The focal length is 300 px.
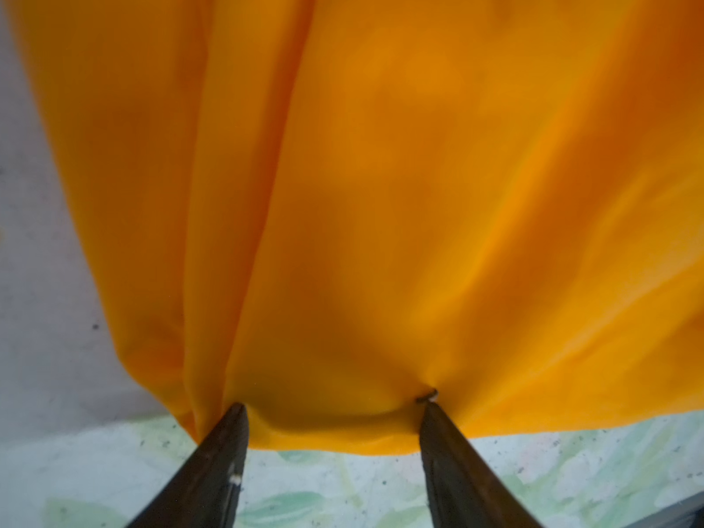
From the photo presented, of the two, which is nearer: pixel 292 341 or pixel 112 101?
pixel 112 101

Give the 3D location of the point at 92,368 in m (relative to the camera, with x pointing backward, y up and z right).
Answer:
(-0.082, -0.028, -0.075)

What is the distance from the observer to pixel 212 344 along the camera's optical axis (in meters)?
0.084

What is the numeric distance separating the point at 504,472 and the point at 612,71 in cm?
18.5

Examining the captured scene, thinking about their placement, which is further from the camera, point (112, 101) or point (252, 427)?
point (252, 427)

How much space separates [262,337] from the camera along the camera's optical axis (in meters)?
0.087

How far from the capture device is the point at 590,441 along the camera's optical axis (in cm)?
19.2

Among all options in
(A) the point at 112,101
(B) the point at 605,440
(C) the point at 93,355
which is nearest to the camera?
(A) the point at 112,101

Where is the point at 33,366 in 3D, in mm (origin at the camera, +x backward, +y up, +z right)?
(-77, -26, -87)

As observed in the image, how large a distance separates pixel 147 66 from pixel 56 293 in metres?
0.059

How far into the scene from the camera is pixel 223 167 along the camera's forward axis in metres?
0.069

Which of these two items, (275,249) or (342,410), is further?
(342,410)

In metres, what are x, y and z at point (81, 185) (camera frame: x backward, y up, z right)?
(-0.064, 0.017, -0.062)

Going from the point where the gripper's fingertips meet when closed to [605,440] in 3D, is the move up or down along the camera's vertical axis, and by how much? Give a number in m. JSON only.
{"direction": "down", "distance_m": 0.054}

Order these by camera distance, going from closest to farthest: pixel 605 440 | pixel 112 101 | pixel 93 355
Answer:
1. pixel 112 101
2. pixel 93 355
3. pixel 605 440

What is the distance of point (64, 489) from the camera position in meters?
0.093

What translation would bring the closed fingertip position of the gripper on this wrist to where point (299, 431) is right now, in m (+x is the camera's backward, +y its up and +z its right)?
(-0.004, -0.004, -0.011)

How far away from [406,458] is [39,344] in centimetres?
14.3

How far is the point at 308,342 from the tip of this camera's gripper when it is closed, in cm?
2.7

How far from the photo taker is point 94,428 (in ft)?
0.293

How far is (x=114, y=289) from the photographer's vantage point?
0.243 ft

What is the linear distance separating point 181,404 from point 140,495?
0.047m

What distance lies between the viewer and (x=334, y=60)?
5.9 cm

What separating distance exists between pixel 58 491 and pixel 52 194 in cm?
9.2

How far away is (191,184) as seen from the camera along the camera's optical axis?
7.0 centimetres

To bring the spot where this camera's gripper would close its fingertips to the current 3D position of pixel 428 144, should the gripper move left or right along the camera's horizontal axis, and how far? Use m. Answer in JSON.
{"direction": "right", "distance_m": 0.023}

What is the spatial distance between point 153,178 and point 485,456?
0.618 feet
